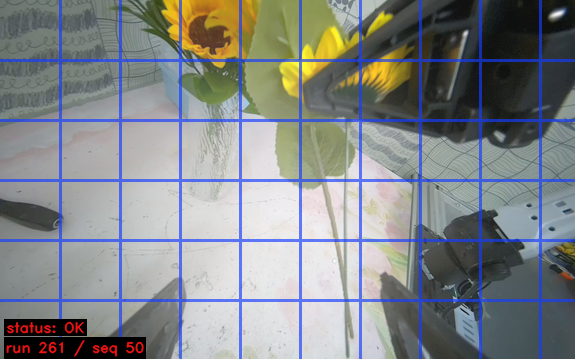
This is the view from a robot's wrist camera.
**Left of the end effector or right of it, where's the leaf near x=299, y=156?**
right

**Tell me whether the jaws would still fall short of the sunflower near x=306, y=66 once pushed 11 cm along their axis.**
no

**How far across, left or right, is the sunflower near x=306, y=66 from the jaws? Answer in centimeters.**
1.3 cm to the right

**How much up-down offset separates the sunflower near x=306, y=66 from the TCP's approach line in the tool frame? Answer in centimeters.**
8.8 cm up

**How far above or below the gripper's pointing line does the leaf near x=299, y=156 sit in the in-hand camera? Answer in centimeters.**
3.5 cm up

